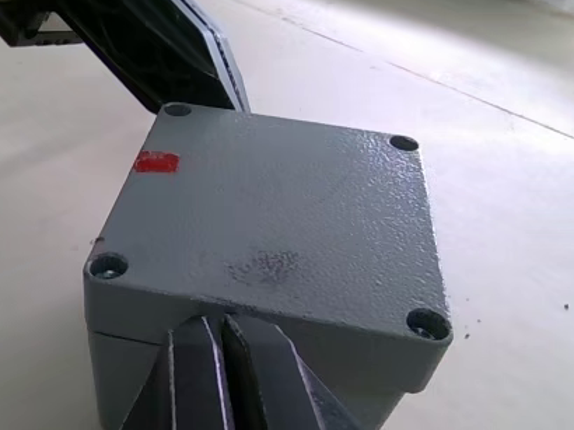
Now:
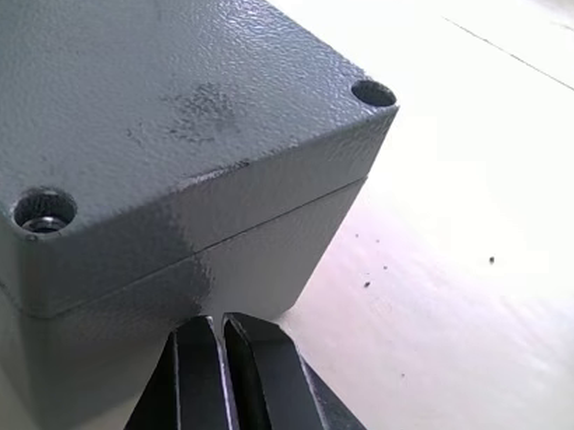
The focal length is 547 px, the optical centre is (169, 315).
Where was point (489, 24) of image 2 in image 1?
[513, 97]
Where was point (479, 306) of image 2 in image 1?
[556, 342]
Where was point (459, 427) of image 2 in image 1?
out of view
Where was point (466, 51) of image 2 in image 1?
[499, 123]
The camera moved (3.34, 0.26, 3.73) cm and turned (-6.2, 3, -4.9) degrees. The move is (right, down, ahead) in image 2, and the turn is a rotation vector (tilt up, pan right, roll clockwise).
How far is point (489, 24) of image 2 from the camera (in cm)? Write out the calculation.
Match in image 1: (513, 97)
Lens distortion: too large to triangulate
Estimated depth ~ 25.4 cm
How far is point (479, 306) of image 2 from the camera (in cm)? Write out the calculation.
Match in image 1: (556, 342)
Lens distortion: too large to triangulate
Estimated depth ~ 14.5 cm
